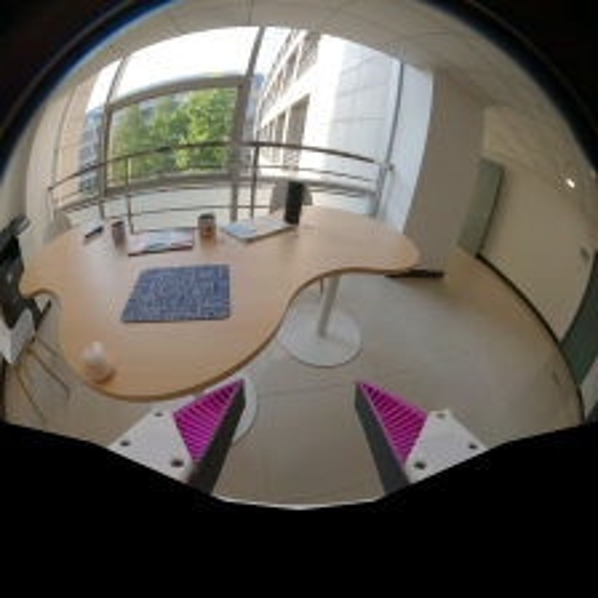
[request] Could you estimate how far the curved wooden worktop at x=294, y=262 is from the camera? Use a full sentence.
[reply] The curved wooden worktop at x=294, y=262 appears at a camera distance of 0.80 meters.
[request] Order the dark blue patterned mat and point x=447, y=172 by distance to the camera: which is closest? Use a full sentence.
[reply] When the dark blue patterned mat and point x=447, y=172 are compared by distance to the camera, the closer is the dark blue patterned mat.
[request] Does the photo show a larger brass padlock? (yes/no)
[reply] No
